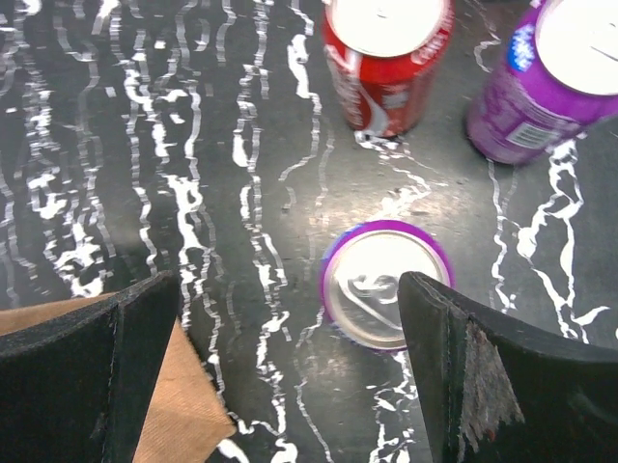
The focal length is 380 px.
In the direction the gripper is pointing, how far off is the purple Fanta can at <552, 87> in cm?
~7.2 cm.
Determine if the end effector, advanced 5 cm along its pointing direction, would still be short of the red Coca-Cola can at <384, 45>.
Yep.
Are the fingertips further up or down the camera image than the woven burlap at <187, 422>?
Up.
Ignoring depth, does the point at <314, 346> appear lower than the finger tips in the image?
Yep.
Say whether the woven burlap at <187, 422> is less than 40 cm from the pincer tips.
Yep.
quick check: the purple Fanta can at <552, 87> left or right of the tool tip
Right.
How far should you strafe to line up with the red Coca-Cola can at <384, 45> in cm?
4.5 cm right.
